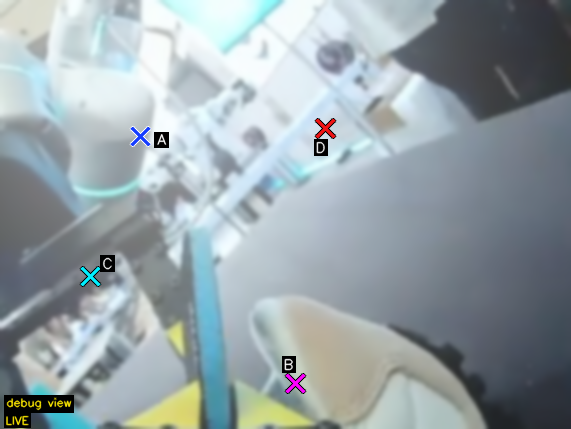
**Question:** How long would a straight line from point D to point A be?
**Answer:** roughly 4.258 meters

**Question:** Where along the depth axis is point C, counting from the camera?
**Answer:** About 0.194 meters.

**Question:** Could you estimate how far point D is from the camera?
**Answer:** Its depth is about 4.480 meters.

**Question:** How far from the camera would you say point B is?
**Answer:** The depth is 0.096 meters.

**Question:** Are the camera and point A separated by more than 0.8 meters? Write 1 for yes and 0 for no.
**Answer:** 0

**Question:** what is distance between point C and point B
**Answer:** I get 0.143 meters.

